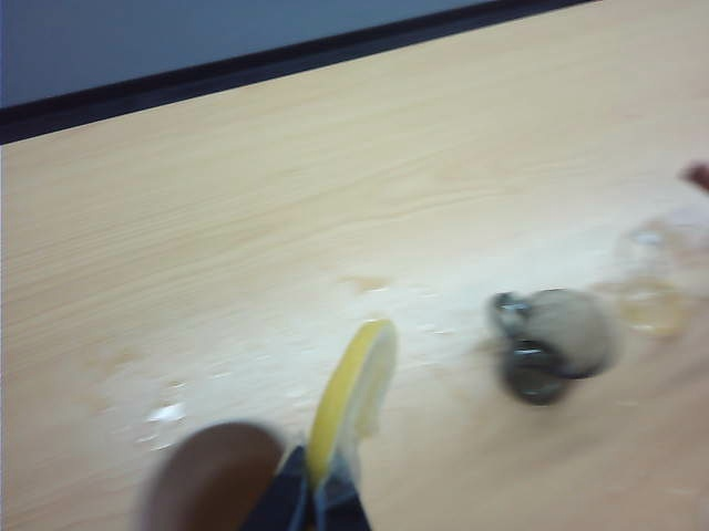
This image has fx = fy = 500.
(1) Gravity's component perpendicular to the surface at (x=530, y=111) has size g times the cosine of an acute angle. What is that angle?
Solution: ~0 deg.
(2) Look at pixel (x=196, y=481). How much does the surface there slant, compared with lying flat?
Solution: ~69 deg.
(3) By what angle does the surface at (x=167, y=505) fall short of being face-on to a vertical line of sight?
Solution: ~70 deg.
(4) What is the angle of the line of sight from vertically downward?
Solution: ~34 deg.
